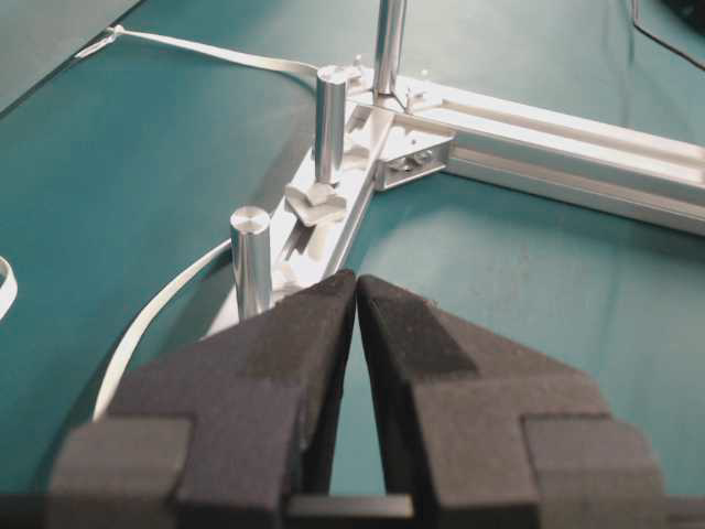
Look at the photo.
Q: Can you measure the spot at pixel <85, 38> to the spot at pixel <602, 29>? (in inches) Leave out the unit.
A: 13.3
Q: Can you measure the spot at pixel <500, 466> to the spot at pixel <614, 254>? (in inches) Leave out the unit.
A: 10.2
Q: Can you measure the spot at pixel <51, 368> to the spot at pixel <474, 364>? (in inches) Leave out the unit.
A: 8.3
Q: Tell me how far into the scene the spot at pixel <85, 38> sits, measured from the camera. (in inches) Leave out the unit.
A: 16.6
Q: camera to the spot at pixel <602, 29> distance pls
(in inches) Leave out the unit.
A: 18.6
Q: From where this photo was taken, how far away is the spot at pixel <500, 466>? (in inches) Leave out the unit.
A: 3.5
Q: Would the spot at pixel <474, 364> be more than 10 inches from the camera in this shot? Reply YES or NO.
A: NO.
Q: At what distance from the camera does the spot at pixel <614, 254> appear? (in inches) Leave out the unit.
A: 12.7
